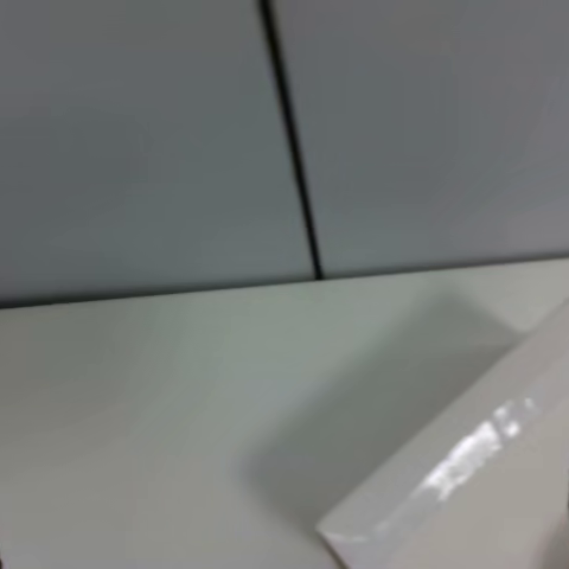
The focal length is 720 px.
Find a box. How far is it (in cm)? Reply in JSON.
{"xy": [478, 440], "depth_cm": 27.2}
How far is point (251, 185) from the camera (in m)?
0.328
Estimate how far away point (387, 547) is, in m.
0.264
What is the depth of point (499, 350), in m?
0.362
